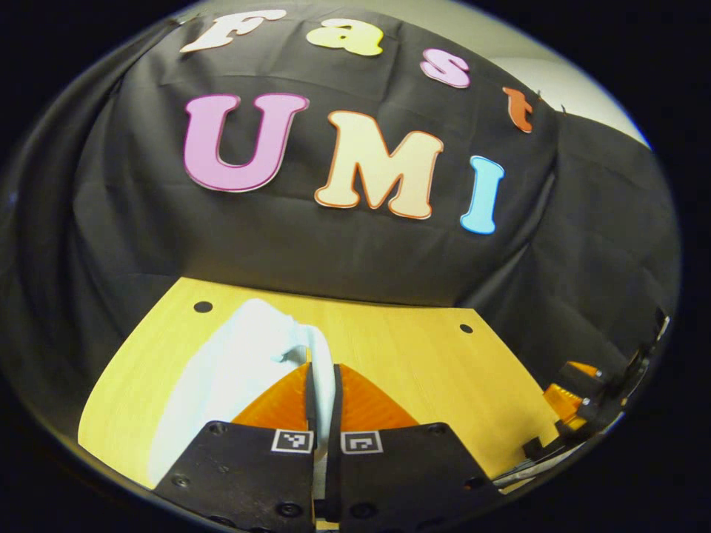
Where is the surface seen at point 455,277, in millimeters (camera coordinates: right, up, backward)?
(342, -40, -754)

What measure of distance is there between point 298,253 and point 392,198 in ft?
0.971

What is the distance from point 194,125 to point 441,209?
70.7 centimetres

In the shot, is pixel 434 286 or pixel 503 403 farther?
pixel 434 286

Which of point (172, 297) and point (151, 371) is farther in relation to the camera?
point (172, 297)

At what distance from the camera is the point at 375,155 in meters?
0.525

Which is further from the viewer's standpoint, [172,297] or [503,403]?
[172,297]

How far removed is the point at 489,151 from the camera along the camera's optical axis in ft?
1.930

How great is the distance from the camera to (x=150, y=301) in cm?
56.2

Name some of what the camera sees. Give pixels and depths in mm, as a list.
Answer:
- desk [419,363]: 528 mm

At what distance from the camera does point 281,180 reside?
1.638 feet

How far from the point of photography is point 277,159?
1.513ft

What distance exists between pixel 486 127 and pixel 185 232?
977 millimetres

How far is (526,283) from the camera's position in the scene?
0.780 metres

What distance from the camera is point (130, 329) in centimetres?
55.6

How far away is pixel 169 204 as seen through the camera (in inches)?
18.08

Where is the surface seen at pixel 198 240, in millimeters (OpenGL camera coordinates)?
(-415, 83, -530)

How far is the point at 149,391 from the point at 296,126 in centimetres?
71.1
